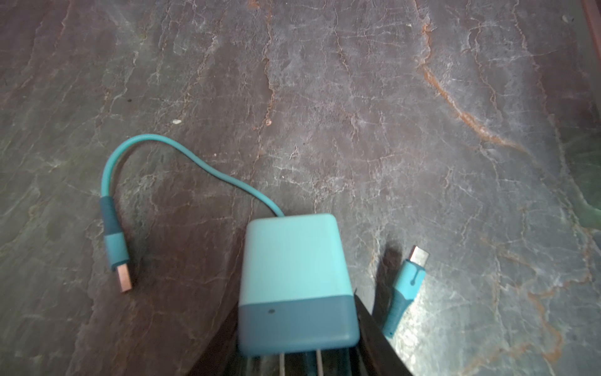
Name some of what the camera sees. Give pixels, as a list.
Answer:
- cable plug [408,279]

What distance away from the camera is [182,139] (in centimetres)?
14.3

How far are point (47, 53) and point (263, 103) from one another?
19.6cm

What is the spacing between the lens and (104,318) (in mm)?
106

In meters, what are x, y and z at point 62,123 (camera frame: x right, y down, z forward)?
(-0.169, -0.043, 0.151)

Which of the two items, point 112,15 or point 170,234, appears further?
point 112,15

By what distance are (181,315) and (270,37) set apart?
0.632 feet

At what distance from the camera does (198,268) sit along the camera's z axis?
113mm

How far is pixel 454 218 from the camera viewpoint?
0.383 ft

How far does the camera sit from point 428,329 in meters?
0.099

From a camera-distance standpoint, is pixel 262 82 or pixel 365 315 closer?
pixel 365 315

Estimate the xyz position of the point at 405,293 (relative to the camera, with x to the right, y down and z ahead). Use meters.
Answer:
(0.048, 0.045, 0.094)

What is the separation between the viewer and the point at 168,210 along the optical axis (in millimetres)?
125

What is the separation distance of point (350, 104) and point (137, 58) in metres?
0.175

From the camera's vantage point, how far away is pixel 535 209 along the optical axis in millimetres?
117

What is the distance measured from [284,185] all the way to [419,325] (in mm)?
95

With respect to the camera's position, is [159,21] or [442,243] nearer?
[442,243]

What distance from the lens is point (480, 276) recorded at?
10.6 centimetres
